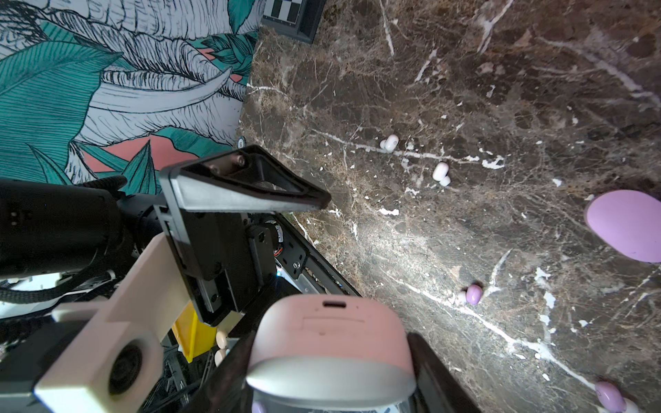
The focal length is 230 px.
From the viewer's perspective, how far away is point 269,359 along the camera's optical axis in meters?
0.073

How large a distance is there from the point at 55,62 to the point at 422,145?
0.616 m

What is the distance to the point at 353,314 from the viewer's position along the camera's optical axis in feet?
0.261

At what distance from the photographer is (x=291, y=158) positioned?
0.484 m

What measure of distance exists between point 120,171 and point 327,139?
49.0 centimetres

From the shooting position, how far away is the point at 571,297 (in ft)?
0.745

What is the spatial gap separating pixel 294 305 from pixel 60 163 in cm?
65.1

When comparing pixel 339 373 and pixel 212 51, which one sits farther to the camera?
pixel 212 51

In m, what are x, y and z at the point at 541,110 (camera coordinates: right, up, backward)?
(0.216, 0.098, -0.235)

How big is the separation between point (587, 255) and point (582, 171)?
0.242ft

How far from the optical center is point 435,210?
30.5 cm

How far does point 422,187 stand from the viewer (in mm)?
315

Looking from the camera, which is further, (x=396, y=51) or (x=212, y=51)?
(x=212, y=51)

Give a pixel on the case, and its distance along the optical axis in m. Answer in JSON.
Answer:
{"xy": [329, 343], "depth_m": 0.072}

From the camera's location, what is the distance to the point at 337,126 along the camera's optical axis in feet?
1.316

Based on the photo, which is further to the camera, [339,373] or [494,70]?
[494,70]

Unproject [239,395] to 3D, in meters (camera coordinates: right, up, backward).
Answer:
(-0.031, -0.061, -0.083)

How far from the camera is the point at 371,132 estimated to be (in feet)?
1.180
